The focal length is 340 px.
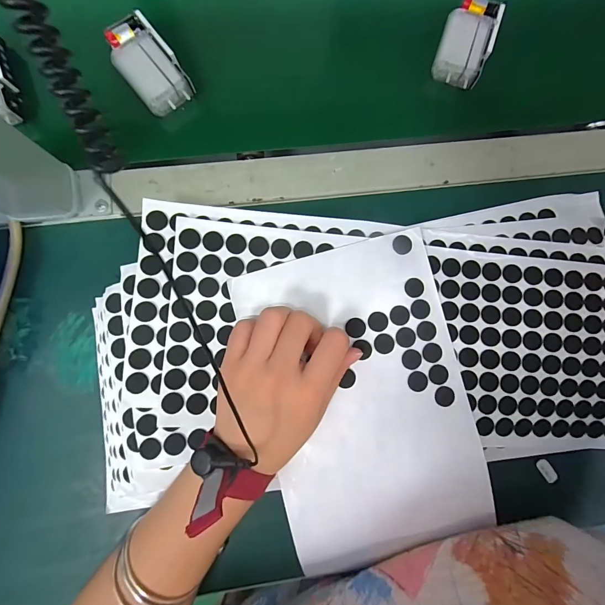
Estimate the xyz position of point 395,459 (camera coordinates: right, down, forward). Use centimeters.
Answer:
(6.9, 11.5, 25.0)

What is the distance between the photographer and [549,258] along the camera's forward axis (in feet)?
0.860

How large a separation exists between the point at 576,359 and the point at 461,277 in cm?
11.0

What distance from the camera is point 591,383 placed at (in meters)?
0.260

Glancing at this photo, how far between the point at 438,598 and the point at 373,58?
83.0 cm

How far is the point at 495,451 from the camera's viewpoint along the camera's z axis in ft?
0.902

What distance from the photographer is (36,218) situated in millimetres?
280

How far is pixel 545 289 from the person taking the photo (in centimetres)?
25.9

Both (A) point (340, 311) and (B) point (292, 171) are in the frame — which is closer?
(A) point (340, 311)

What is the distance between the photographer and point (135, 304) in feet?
0.820

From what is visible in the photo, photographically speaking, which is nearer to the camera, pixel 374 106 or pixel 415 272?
pixel 415 272

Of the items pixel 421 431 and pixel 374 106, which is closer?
pixel 421 431

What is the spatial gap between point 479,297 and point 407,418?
0.355 feet

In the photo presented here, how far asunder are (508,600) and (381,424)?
0.369 ft

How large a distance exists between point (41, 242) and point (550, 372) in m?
0.416

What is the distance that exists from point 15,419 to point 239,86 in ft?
2.387

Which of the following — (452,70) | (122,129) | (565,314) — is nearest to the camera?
(565,314)

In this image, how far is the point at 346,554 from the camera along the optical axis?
9.90 inches

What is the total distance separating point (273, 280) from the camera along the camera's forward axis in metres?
0.251

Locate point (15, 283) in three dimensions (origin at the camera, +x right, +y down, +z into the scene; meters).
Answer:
(-0.225, -0.016, 0.274)

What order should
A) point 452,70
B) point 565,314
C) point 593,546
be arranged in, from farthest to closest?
point 452,70
point 565,314
point 593,546

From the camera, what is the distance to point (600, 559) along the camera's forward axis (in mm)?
194

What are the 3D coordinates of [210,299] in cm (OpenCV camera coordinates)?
(-6.7, -0.2, 25.2)
